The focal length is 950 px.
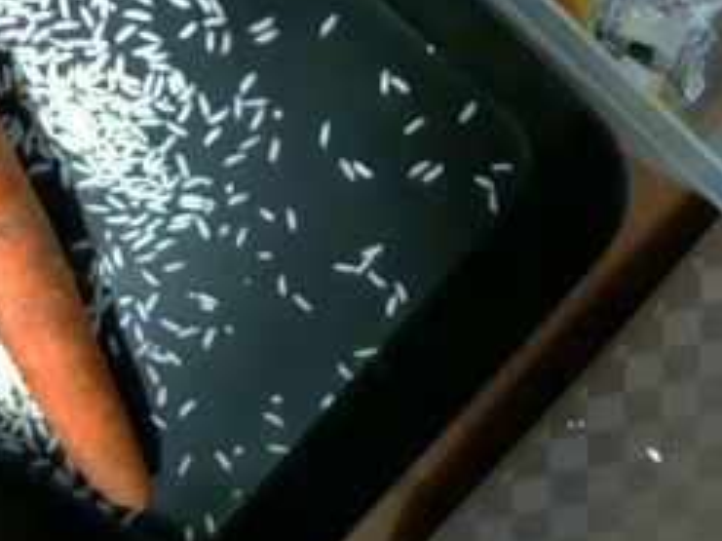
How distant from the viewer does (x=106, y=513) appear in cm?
28.3

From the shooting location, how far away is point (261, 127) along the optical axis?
0.831ft

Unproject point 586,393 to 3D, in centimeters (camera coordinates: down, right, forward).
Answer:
(3.8, 7.0, 30.2)

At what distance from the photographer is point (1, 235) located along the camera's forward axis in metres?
0.22

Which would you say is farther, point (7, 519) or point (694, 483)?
point (694, 483)

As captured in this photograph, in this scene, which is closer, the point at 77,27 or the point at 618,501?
the point at 77,27

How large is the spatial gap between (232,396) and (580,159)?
0.394 feet

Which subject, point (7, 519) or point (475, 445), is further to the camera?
point (475, 445)

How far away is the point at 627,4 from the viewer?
7.82 inches

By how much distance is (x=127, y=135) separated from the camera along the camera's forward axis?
0.25 metres

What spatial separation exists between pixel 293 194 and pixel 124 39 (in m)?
0.06

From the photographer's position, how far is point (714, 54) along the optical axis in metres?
0.28

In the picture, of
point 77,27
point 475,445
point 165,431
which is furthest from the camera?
point 475,445

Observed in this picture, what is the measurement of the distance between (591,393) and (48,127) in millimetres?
182

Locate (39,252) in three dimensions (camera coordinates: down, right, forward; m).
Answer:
(-0.004, -0.080, 0.232)

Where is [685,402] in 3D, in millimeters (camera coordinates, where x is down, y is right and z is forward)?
(42, 103, 312)

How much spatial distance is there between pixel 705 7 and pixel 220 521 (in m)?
0.20

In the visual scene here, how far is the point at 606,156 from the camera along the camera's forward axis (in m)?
0.26

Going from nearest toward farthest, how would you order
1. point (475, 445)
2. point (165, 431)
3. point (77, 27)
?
point (77, 27) < point (165, 431) < point (475, 445)

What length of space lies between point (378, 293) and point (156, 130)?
79 mm

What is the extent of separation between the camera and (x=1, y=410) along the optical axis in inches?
10.43

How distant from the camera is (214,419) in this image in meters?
0.28

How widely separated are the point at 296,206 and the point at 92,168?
0.185 ft
